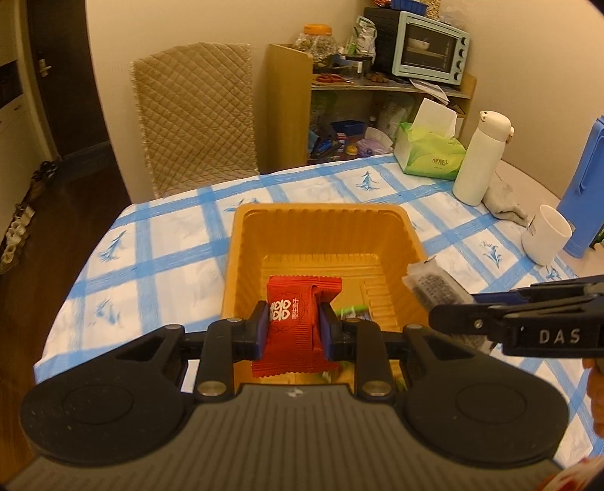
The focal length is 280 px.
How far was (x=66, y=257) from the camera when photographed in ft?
4.21

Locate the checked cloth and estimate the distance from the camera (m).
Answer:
[158,257], 0.357 m

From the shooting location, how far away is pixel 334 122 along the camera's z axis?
50.14 inches

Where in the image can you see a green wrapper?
(353, 311)

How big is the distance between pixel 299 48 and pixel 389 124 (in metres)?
0.55

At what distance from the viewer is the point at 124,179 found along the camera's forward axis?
1139mm

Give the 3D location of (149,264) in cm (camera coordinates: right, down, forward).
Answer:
(-19.8, 3.5, 34.7)

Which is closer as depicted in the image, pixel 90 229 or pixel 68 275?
pixel 68 275

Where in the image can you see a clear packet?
(434,285)

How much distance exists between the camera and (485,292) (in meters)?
0.33

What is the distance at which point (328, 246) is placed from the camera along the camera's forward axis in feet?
1.20

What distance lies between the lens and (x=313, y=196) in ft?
1.52

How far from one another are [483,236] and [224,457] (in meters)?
0.51

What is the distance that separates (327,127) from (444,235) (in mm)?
963

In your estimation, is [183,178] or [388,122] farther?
[388,122]

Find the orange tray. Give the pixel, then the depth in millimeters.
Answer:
(241, 241), 295 millimeters

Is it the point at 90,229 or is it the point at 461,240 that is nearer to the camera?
the point at 461,240

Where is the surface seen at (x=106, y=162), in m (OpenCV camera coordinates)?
(-1.628, -0.659, 1.972)

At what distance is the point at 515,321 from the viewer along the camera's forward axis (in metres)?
0.10

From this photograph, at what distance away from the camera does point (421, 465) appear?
0.04 metres

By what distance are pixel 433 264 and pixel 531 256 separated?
37.2 centimetres

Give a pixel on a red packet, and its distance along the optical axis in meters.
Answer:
(298, 325), 0.135 meters
